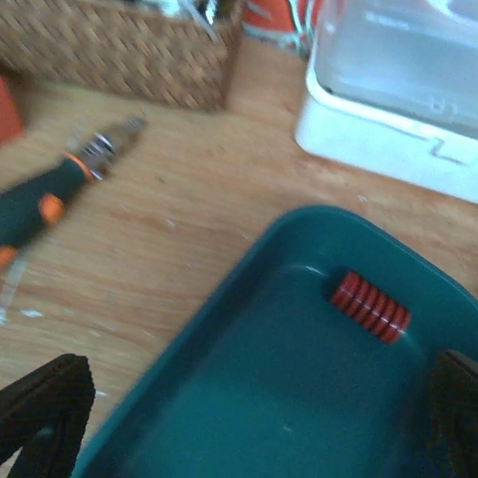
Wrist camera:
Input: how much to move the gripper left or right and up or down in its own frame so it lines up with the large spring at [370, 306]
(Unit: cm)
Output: right: 8 centimeters, then down: 9 centimeters
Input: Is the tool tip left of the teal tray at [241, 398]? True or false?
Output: false
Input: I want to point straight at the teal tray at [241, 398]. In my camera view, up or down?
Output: down
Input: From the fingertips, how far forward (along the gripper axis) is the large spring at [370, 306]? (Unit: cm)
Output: 15 centimeters
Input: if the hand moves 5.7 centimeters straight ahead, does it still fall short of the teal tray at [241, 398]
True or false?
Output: true
